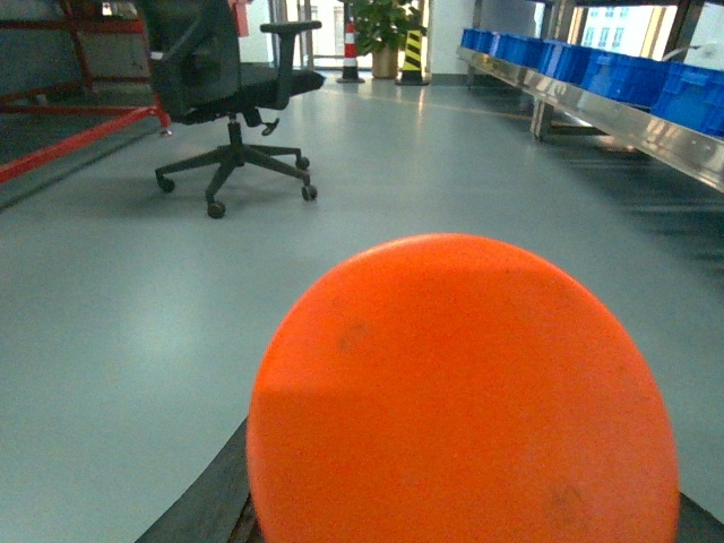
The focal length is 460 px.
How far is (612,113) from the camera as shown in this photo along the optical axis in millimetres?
1548

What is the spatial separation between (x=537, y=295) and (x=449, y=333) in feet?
0.05

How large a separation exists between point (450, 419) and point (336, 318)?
24mm

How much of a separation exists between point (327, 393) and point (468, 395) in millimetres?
22

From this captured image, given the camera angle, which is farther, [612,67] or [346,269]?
[612,67]

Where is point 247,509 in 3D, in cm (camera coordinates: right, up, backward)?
(-2.1, -3.8, -7.5)

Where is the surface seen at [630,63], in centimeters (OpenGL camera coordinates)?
(88.4, 73.8, -152.8)

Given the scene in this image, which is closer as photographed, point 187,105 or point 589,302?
point 589,302

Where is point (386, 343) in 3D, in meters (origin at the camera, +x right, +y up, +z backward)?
(0.002, -0.010, -0.071)

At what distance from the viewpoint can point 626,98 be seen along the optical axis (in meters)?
1.57

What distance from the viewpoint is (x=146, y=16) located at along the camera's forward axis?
150.6cm

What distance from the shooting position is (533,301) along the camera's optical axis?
7.0cm

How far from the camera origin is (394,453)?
6.7cm

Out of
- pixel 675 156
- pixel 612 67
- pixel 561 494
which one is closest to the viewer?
pixel 561 494

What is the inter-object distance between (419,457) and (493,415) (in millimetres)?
13

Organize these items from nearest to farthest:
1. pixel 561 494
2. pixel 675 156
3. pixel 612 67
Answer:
pixel 561 494, pixel 675 156, pixel 612 67

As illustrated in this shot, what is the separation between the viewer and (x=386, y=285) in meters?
0.07

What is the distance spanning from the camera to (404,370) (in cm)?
7.0

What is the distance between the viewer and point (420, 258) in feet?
0.24

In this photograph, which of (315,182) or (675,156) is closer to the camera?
(675,156)

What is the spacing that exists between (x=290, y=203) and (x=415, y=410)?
5.630 feet

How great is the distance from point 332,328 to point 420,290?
0.051ft

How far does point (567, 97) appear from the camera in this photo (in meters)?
1.89
